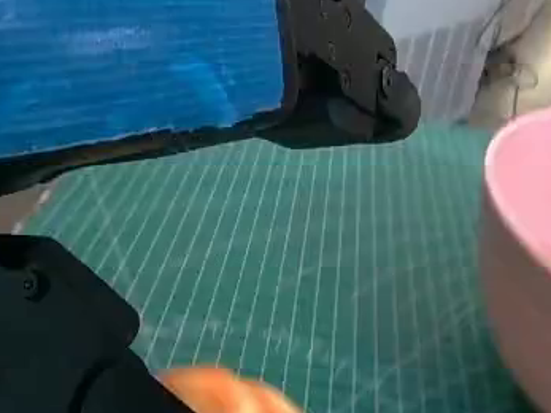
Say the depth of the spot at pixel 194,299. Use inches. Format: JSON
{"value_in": 11.4}
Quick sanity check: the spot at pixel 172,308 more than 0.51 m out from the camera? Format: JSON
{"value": false}
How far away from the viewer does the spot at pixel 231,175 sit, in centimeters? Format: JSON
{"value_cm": 38.7}
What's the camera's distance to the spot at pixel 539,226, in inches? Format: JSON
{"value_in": 11.3}
